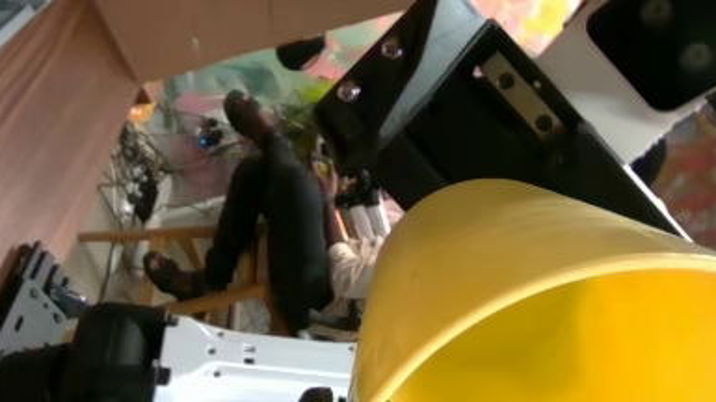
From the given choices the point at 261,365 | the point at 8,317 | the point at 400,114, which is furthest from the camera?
the point at 8,317

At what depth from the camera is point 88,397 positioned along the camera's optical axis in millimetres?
422

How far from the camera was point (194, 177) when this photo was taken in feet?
10.26

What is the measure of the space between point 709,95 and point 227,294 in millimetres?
2095

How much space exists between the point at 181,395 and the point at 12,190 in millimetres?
291

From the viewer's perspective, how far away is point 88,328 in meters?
0.44

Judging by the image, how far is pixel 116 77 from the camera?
843 mm

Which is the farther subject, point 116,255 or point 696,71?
point 116,255

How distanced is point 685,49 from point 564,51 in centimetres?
3.7

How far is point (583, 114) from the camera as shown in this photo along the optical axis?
21.2cm

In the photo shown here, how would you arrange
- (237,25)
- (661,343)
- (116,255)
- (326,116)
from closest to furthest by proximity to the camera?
(661,343) → (326,116) → (237,25) → (116,255)

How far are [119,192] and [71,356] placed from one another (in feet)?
8.64

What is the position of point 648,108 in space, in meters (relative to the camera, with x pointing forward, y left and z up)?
(0.200, -0.096, 0.030)

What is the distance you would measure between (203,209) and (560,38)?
3042 mm

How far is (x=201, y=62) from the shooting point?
0.90 meters

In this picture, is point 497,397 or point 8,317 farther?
point 8,317

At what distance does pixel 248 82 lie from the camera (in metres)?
2.75

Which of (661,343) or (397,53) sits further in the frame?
(397,53)

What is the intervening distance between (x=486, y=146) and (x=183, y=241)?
2.36 metres

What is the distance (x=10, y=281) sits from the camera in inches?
21.65

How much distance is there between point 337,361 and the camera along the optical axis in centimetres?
49.2

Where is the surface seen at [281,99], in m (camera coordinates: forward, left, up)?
(2.729, 0.345, 0.458)

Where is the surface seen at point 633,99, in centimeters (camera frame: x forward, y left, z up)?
(20.1, -9.1, 3.4)
